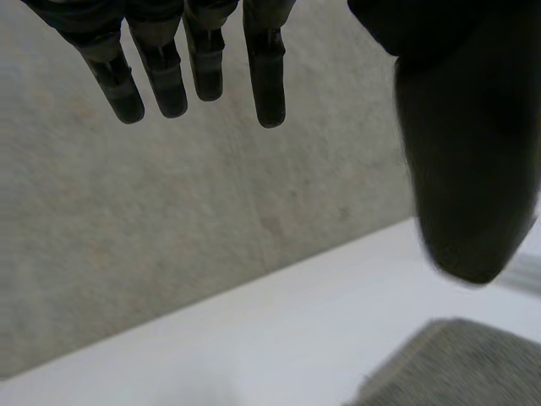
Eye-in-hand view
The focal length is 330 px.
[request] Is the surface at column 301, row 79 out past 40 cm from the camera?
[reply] yes
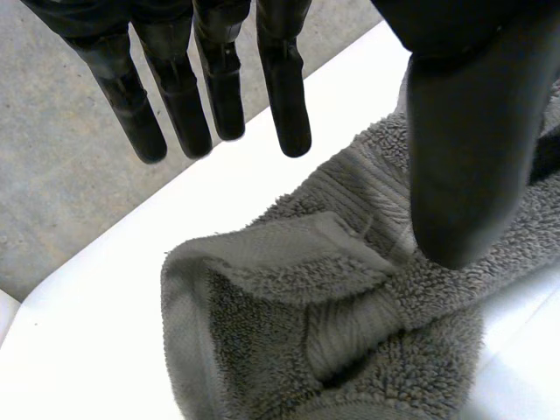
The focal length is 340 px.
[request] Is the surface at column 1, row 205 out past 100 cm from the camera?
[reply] no
